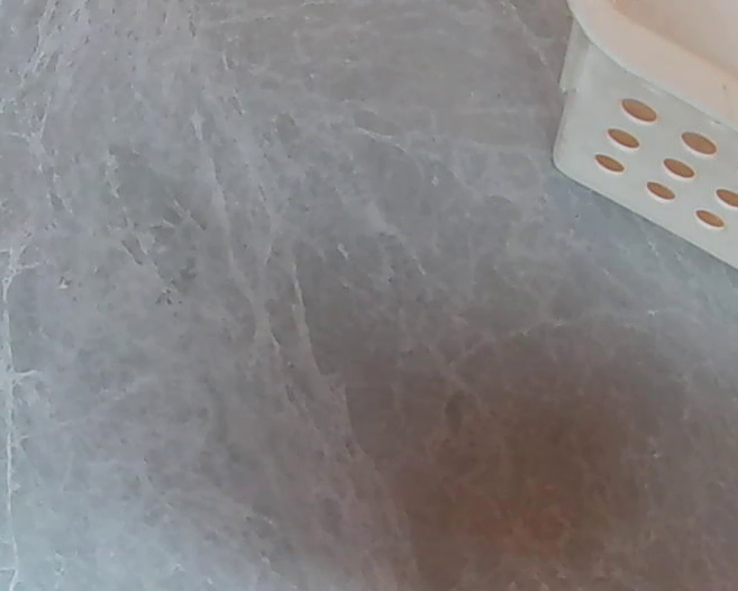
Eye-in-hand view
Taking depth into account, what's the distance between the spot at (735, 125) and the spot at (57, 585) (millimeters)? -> about 195 mm
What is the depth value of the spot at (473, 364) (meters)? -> about 0.192 m
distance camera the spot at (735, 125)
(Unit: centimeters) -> about 11.6 cm
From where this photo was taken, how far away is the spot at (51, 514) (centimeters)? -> about 18.8 cm
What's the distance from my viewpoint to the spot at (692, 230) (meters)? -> about 0.184 m
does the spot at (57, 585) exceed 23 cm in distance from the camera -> no
